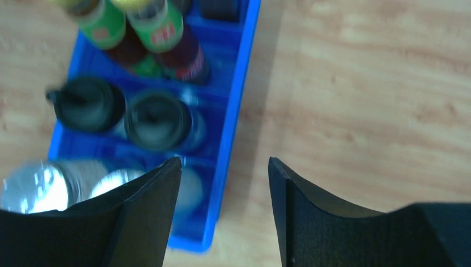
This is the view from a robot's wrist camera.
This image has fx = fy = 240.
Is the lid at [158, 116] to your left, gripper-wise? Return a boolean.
True
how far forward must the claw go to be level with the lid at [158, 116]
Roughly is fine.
0.08 m.
